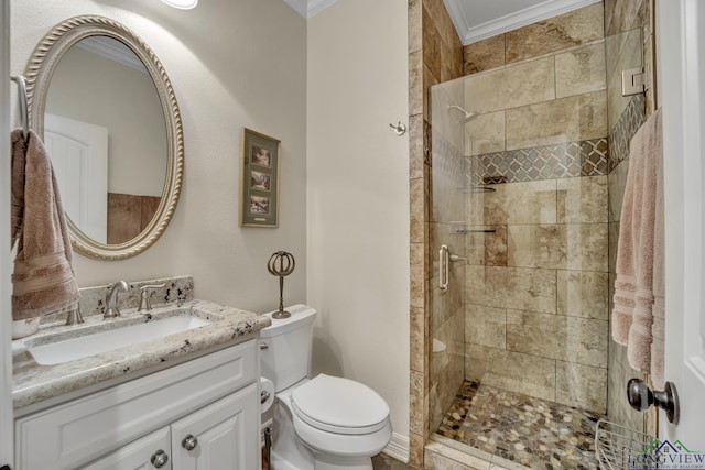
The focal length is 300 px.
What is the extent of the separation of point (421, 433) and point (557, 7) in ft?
9.39

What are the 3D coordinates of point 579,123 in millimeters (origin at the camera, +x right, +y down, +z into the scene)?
(1365, -667, 1773)

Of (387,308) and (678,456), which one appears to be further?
(387,308)

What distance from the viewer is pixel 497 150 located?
2010mm

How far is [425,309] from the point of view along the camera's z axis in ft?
5.20

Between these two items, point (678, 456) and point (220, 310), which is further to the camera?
point (220, 310)

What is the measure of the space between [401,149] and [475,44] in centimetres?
143

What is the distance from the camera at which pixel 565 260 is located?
1874 mm

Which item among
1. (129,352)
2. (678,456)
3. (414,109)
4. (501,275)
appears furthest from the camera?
(501,275)

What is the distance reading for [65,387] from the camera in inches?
25.6

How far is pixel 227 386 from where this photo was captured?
0.99m

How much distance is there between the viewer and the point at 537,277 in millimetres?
1966

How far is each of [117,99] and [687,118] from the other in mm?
1721

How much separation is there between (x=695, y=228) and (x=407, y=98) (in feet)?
4.60

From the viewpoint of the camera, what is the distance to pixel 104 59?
46.2 inches

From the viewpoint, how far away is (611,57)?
1522 mm

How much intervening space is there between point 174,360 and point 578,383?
2.24m

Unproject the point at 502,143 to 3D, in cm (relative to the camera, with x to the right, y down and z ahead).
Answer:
(101, -61, 198)

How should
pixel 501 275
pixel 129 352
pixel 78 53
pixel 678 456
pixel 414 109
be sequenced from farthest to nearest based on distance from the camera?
1. pixel 501 275
2. pixel 414 109
3. pixel 78 53
4. pixel 129 352
5. pixel 678 456

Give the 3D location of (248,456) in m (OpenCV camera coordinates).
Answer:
(-0.37, 0.80, 1.06)

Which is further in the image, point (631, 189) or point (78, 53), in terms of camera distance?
point (78, 53)

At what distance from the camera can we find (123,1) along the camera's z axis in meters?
1.20

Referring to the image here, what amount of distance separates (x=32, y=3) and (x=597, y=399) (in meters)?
3.22
